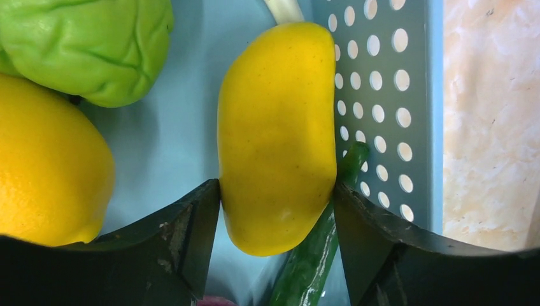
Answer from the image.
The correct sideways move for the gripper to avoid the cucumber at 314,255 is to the left.
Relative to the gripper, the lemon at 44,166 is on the left.
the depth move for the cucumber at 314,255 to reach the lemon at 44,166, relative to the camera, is closer
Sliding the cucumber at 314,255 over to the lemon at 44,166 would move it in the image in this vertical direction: up.
